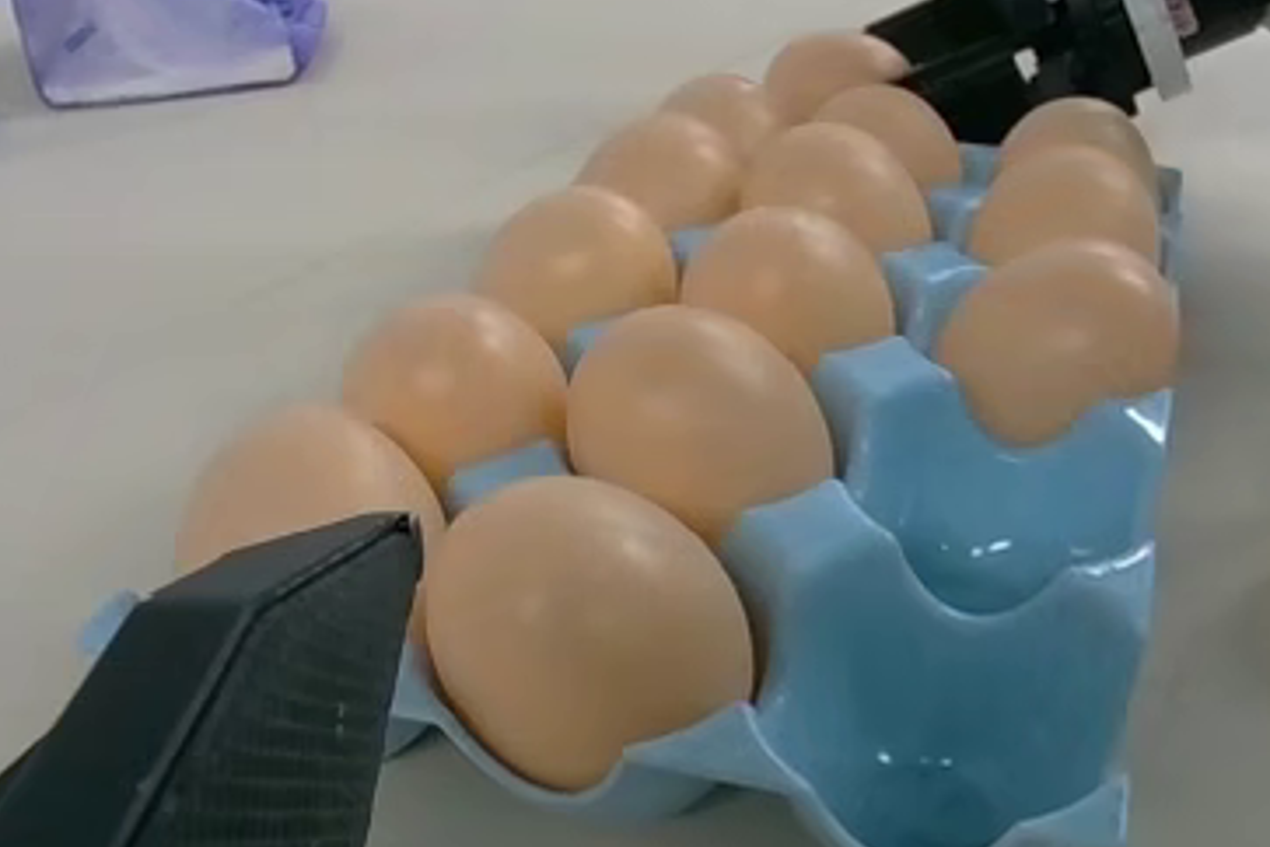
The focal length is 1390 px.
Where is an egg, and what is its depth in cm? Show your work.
Position in the image: (586, 617)
Edges: (444, 696), (706, 546)
Size in pixels = √((706 - 444)² + (696 - 546)²) = 302 px
True size ≈ 3.3 cm
Distance = focal length × true size / size in pixels = 1390 × 3.3 / 302 = 15.2 cm
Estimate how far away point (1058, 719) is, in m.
0.16
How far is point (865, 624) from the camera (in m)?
0.17
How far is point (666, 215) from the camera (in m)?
0.26
